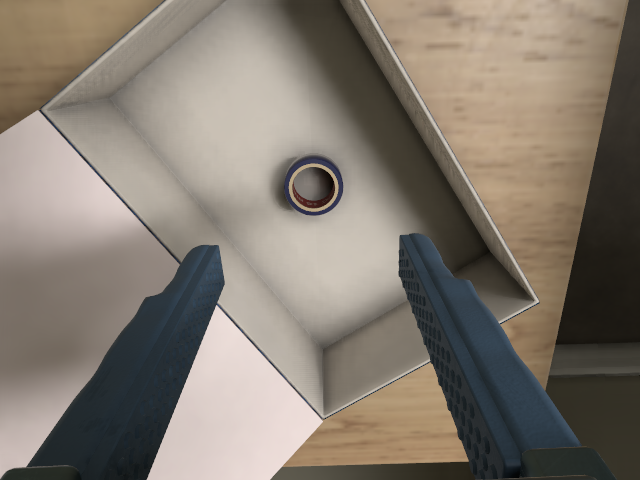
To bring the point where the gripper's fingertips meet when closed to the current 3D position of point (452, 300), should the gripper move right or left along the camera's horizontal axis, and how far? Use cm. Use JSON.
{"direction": "right", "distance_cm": 3.9}

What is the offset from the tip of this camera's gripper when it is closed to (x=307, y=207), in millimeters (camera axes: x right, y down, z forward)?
(-4, -27, 103)

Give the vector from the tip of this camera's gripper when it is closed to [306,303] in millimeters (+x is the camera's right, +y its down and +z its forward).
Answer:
(-6, 38, 150)

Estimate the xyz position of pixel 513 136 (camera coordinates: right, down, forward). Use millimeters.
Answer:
(121, -65, 275)

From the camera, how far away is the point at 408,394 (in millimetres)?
354

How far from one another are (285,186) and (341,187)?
0.111ft

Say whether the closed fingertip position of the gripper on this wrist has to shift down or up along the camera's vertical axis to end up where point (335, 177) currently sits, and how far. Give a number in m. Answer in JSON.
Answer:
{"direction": "up", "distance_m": 0.045}

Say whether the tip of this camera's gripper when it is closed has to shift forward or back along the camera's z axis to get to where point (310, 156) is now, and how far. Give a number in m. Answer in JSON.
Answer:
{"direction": "forward", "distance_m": 0.097}

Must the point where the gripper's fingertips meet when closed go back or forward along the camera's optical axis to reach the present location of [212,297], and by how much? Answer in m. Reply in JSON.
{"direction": "back", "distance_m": 0.019}

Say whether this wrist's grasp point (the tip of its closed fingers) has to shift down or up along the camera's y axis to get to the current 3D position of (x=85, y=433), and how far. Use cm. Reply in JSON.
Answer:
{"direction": "down", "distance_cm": 2.9}

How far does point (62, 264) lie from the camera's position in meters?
0.207

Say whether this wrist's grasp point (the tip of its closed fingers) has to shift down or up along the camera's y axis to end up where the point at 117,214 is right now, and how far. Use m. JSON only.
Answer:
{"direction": "up", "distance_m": 0.020}

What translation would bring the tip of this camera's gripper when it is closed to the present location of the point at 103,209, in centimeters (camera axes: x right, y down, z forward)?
(-10.1, -2.2, 4.5)

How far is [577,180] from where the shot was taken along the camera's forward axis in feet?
0.940

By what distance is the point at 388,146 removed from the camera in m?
0.275

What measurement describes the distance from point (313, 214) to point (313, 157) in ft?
0.115

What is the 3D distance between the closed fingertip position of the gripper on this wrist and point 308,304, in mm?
155

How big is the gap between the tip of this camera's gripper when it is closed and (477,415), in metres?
0.094

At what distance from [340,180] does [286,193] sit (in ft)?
0.110

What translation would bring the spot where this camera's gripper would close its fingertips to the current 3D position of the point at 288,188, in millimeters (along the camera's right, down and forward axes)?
(-15, -39, 98)
